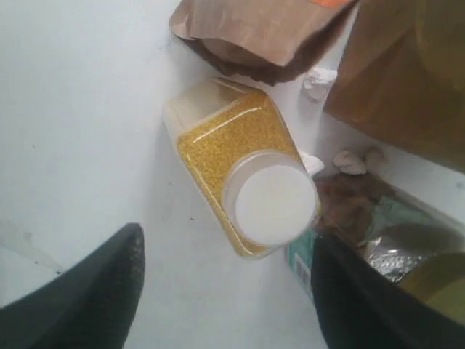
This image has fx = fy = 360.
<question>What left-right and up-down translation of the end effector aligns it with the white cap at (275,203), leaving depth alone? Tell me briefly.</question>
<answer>Approximately 0.8 in to the right and 0.1 in up.</answer>
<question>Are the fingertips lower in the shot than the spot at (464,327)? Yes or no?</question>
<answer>No.</answer>
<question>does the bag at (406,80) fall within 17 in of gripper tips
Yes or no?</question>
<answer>yes</answer>
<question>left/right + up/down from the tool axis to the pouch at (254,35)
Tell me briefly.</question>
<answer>Go 0.4 in to the right and 2.6 in up.</answer>
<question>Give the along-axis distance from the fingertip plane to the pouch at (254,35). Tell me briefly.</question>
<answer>2.3 in.</answer>
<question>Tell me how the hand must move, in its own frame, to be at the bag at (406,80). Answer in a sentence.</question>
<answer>The gripper should go 4.6 in to the right, 1.5 in up and 5.4 in forward.</answer>
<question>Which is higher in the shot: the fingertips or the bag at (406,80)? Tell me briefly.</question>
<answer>In the shot, the bag at (406,80) appears higher than the fingertips.</answer>
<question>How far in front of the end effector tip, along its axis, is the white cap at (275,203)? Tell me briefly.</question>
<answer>Approx. 1.3 in.</answer>
